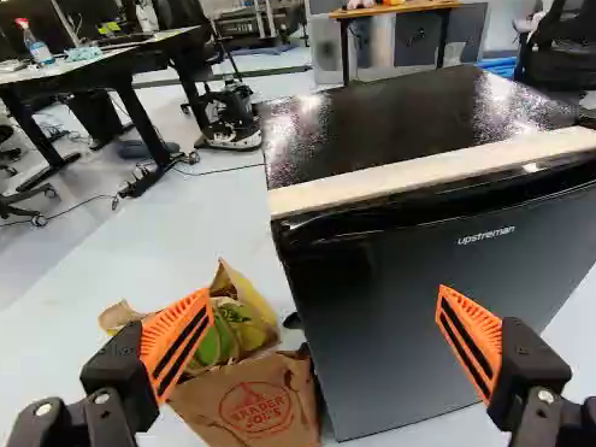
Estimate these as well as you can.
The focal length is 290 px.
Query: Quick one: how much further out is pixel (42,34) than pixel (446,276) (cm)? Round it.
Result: Looks like 122 centimeters.
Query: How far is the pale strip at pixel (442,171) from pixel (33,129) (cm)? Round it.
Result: Around 294 centimeters, point to point.
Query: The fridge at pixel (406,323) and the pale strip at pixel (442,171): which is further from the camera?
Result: the fridge
